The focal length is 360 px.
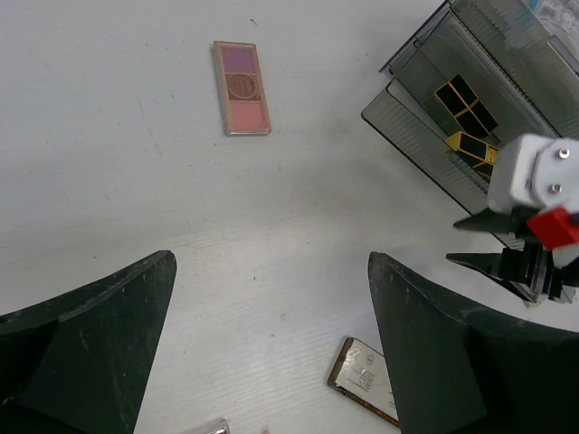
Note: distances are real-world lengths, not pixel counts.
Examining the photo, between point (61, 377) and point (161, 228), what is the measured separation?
0.822ft

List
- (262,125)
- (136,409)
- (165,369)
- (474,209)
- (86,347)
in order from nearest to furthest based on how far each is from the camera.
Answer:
(86,347) → (136,409) → (165,369) → (262,125) → (474,209)

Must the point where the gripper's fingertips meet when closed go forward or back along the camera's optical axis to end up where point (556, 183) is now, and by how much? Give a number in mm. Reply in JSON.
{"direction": "forward", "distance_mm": 35}

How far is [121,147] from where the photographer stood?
0.324m

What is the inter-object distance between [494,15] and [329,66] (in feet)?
0.573

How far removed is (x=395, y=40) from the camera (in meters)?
0.482

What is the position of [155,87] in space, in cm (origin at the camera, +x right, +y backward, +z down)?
(-12.6, -34.9, -13.2)

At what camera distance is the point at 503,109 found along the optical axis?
1.353 feet

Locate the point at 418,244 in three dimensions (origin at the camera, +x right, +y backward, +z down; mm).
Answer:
(158, -412, 28)

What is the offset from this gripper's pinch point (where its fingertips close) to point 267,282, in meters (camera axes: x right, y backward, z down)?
(-0.009, -0.190, 0.042)

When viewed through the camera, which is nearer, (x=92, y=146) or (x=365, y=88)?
(x=92, y=146)

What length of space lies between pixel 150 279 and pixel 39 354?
2.22 inches

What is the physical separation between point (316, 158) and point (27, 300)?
0.294 meters

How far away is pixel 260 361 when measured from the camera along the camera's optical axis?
0.320 m

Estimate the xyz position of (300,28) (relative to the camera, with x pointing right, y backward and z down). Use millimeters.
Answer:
(22, -430, -234)

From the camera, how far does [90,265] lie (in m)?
0.292

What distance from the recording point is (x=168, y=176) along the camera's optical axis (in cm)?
33.2

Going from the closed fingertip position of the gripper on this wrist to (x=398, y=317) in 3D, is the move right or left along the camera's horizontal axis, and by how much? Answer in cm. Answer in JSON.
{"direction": "right", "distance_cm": 4.2}

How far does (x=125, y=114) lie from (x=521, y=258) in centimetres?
34.5

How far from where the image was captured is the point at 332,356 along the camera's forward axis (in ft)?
1.128

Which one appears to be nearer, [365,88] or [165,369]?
[165,369]

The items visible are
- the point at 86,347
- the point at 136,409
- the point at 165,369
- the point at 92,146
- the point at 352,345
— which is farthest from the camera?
the point at 352,345

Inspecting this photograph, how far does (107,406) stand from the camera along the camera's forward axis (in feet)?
0.315

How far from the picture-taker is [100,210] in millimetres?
305

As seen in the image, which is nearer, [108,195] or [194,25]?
[108,195]

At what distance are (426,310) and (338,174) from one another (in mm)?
318

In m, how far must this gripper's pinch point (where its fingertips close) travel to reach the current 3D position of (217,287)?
0.187
